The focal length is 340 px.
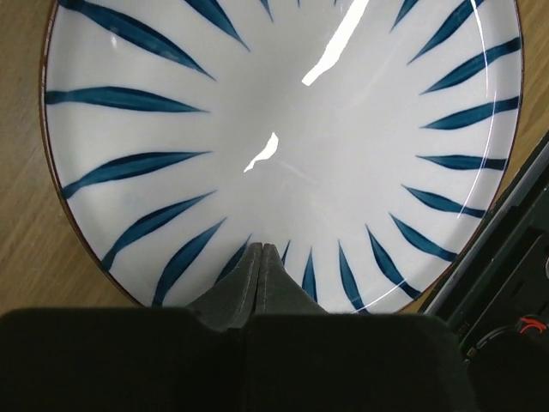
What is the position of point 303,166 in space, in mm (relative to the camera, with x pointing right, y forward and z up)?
(12, 158, 21)

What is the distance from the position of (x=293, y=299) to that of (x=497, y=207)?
0.204 meters

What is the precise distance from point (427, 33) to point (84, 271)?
7.44 inches

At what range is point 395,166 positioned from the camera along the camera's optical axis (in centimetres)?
16.9

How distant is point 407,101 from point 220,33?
92mm

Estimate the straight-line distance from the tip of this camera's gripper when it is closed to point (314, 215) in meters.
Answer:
0.033

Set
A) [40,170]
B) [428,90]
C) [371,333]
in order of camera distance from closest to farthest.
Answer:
[371,333], [40,170], [428,90]

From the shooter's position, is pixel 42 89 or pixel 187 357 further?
pixel 42 89

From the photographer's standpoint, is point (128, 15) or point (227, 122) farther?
point (227, 122)

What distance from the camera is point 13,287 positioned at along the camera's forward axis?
14.1cm

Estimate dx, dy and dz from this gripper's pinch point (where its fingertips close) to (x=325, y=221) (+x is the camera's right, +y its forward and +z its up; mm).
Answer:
(30, 17, 13)

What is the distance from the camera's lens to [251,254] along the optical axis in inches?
5.10

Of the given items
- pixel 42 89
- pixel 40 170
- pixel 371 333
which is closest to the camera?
pixel 371 333

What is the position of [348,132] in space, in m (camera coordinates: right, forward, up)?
(0.034, 0.159, 0.037)

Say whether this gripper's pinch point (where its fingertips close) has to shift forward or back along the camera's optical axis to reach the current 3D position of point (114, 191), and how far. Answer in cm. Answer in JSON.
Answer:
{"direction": "back", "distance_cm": 1.9}

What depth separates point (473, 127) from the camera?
17.2cm

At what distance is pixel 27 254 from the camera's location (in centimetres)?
13.9

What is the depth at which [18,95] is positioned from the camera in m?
0.123

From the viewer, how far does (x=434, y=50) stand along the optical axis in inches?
6.13

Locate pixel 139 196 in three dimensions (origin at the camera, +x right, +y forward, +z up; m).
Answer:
(-0.055, 0.134, 0.006)

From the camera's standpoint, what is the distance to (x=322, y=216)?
0.543 feet

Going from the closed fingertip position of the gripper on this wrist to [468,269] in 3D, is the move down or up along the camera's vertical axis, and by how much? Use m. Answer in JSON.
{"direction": "down", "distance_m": 0.024}

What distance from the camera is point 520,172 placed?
22.2 centimetres

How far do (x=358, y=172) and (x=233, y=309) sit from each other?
108 millimetres

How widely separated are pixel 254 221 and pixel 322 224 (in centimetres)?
3.4

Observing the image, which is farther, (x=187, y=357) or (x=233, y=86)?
(x=233, y=86)
